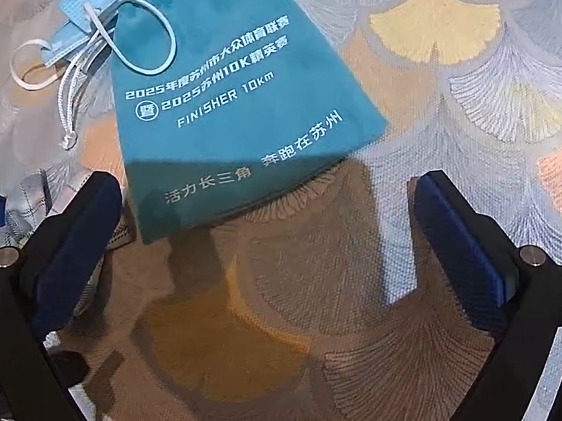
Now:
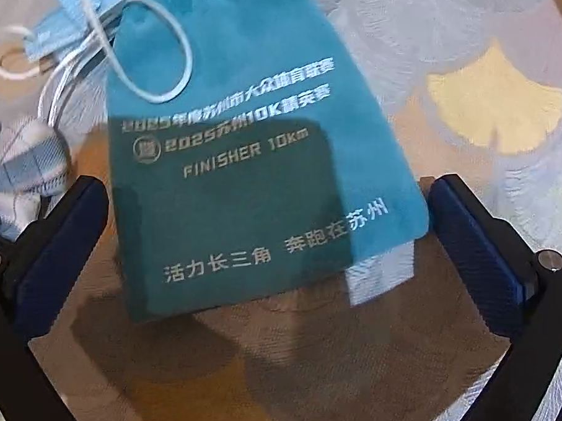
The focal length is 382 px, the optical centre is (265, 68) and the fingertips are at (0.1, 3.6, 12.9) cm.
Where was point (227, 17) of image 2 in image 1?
[200, 0]
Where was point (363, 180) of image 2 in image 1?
[321, 101]
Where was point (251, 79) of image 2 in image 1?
[224, 43]
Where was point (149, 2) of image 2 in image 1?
[138, 0]
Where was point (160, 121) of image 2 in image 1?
[156, 88]
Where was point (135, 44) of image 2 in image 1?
[131, 34]
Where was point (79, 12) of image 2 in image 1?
[83, 19]
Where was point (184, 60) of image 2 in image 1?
[170, 39]
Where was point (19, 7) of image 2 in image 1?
[34, 31]
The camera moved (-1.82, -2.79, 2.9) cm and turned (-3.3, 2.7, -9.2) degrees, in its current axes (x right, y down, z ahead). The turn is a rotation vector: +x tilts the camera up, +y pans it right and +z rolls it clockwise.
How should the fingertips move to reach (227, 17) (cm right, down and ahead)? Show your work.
Same point in image 1: (200, 0)
Lens distortion: small
Without the rotation = (200, 0) rotated by (3.3, -2.7, 9.2) degrees = (194, -35)
Shift in y = -35 - 17 = -52 px
Pixels from centre = -35 - 68 = -103 px
Depth = (focal length * move down - pixels from centre * move ahead) / shift = (382 * (-2.79) - (-103) * 2.9) / (-52) = (-1065.78 - (-298.7)) / (-52) = -767.08 / (-52) = 14.8 cm
Right of the camera = (x - centre x) * depth / focal length = (227 - 265) * 14.8 / 382 = -1.5 cm
Down from the camera = (y - centre y) * depth / focal length = (17 - 68) * 14.8 / 382 = -2.0 cm
Offset = (right, down, depth) - fingertips = (-1.5, -2.0, 14.8) - (0.1, 3.6, 12.9) = (-1.6, -5.6, 1.9) cm
Between the fingers? no
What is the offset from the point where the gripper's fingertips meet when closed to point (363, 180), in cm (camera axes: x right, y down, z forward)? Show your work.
Same point in image 1: (321, 101)
Lens distortion: small
Without the rotation = (321, 101) rotated by (3.3, -2.7, 9.2) degrees = (298, 86)
Shift in y = 86 - 180 = -94 px
Pixels from centre = 86 - 68 = 18 px
Depth = (focal length * move down - pixels from centre * move ahead) / shift = (382 * (-2.79) - 18 * 2.9) / (-94) = (-1065.78 - 52.2) / (-94) = -1117.98 / (-94) = 11.9 cm
Right of the camera: about 3.2 cm
Down from the camera: about 3.7 cm
Offset = (right, down, depth) - fingertips = (3.2, 3.7, 11.9) - (0.1, 3.6, 12.9) = (3.1, 0.1, -1.0) cm
Between the fingers? maybe
